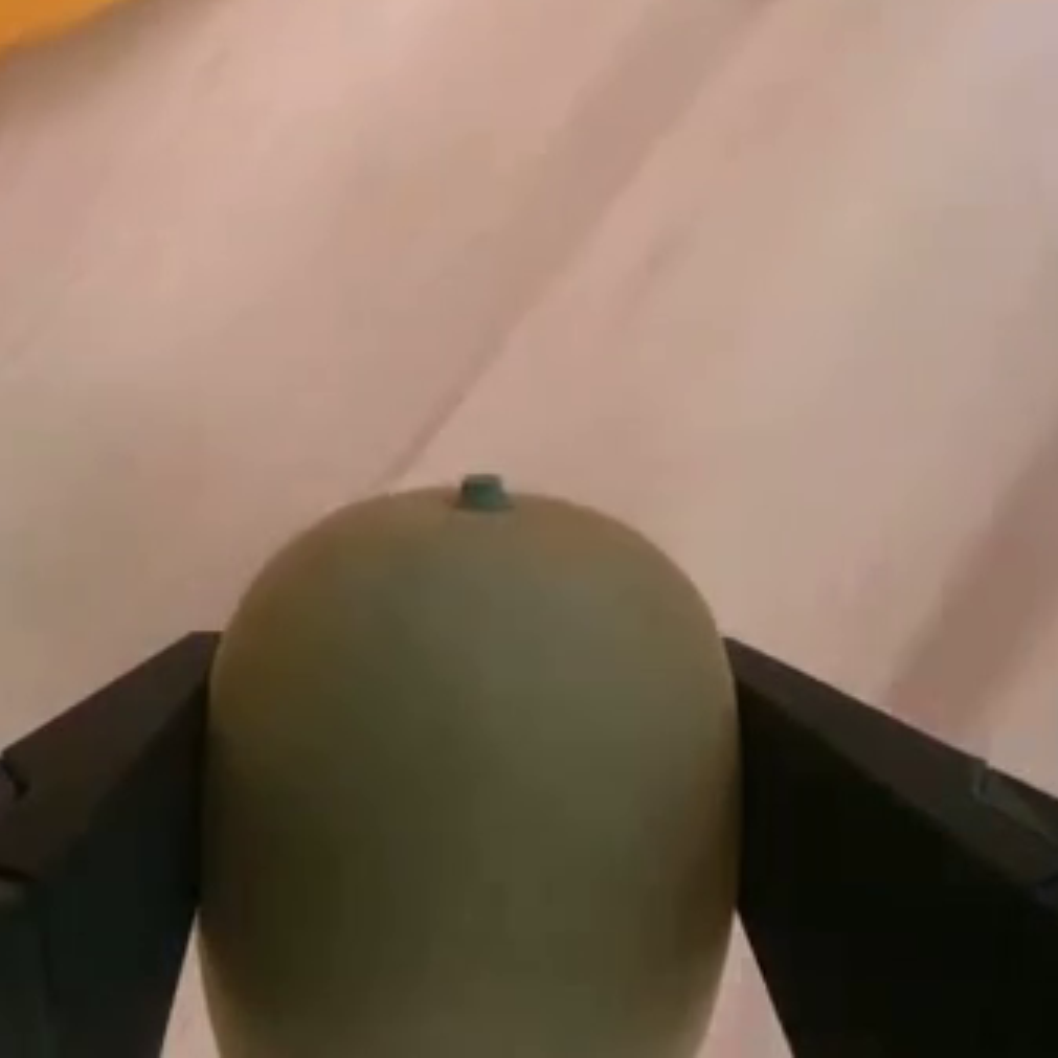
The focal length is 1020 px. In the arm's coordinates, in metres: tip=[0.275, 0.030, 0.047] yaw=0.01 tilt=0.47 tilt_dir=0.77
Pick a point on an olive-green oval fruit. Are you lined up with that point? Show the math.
Olive-green oval fruit: at (466, 761)
Spot straight below the gripper: (478, 671)
Offset right in the image ≈ -0.014 m
Offset up in the image ≈ -0.001 m
Image right, in the arm's axes = (cos(yaw), sin(yaw)) = (cos(0.01), sin(0.01)) = (1.000, 0.010)
Image up, in the arm's axes = (-sin(yaw), cos(yaw)) = (-0.010, 1.000)
Move = offset right × image right + offset up × image up = -0.014 × (1.000, 0.010) + (-0.001) × (-0.010, 1.000) = (-0.014, -0.001) m
New position = tip + move = (0.275, 0.030) + (-0.014, -0.001) = (0.261, 0.029) m
Length of the move = √((-0.014)² + (-0.001)²) = 0.014 m
Lined up (within 0.02 m)? 0.014 < 0.02, so yes
